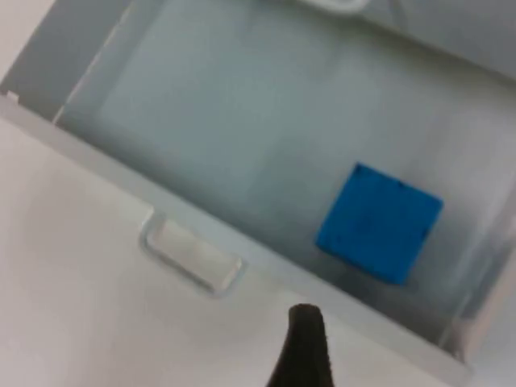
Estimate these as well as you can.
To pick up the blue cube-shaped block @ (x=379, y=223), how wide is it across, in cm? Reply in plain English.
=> The breadth of the blue cube-shaped block @ (x=379, y=223) is about 5.1 centimeters.
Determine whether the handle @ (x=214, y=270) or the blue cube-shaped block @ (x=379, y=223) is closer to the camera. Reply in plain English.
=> Between the handle @ (x=214, y=270) and the blue cube-shaped block @ (x=379, y=223), the one that comes first in depth is the blue cube-shaped block.
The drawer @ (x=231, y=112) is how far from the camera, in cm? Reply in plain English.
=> From where the picture was taken, the drawer @ (x=231, y=112) is about 35.9 centimeters away.
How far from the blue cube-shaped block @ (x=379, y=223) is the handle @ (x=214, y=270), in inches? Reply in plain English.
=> The vector from the handle @ (x=214, y=270) to the blue cube-shaped block @ (x=379, y=223) has a length of 4.5 inches.
